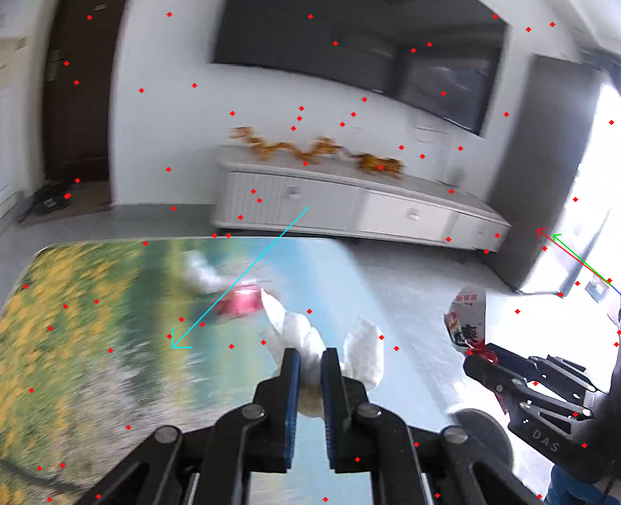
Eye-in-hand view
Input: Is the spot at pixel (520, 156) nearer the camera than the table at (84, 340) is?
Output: no
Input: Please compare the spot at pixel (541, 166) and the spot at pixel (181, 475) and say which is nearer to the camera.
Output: the spot at pixel (181, 475)
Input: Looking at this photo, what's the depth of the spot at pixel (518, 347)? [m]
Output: 1.11 m
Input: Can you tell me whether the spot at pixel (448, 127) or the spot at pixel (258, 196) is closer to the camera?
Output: the spot at pixel (258, 196)
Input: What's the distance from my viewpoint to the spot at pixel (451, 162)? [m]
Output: 1.60 m
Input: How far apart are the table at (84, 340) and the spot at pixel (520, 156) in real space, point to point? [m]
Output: 2.29 m
